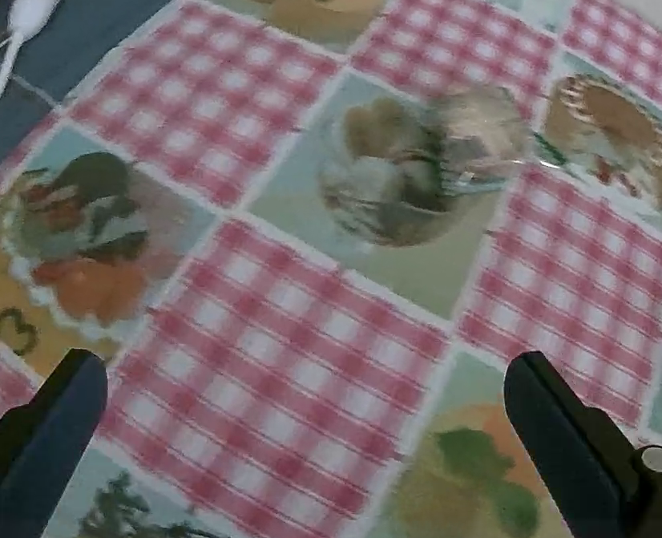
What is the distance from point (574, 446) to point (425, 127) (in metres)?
0.222

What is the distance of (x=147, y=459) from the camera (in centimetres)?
18.7

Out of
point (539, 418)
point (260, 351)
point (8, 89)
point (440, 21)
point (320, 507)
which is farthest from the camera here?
point (440, 21)

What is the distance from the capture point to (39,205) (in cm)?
22.3

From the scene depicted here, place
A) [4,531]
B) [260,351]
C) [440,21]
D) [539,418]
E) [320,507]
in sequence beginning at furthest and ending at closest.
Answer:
[440,21] → [260,351] → [320,507] → [539,418] → [4,531]

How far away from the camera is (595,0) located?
31.7 cm

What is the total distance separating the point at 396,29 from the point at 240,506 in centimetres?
29.4

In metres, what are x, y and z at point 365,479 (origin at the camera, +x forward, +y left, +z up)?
(0.195, -0.015, -0.089)

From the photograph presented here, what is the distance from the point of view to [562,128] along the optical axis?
28.5 cm

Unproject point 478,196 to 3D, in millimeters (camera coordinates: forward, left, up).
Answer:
(257, -80, 38)

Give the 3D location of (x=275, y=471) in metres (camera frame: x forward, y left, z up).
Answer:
(0.192, 0.022, -0.085)

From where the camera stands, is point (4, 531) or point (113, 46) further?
point (113, 46)

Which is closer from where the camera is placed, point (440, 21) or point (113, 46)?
point (113, 46)

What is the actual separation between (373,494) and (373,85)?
0.221 metres

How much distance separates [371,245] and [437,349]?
59mm

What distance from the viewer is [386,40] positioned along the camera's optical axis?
296mm

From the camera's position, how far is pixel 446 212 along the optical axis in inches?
9.85

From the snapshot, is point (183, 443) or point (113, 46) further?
point (113, 46)

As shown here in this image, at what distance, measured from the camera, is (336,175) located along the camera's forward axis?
251mm

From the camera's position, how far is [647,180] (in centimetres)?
27.9

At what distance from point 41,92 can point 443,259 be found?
0.831ft

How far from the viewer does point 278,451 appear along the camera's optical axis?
0.196 m

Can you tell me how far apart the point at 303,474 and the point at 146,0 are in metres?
0.311
